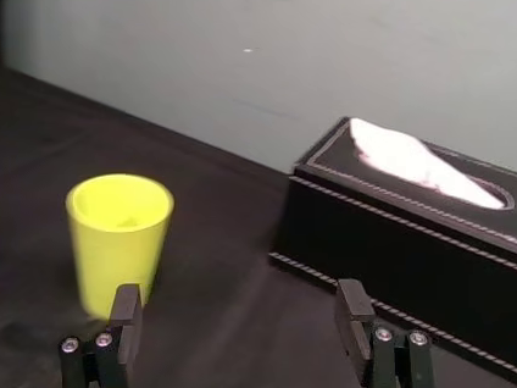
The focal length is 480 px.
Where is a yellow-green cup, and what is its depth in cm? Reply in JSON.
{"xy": [118, 211], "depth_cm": 33.9}
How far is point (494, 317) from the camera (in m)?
0.309
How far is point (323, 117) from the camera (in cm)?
75.6
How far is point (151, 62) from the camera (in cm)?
89.6
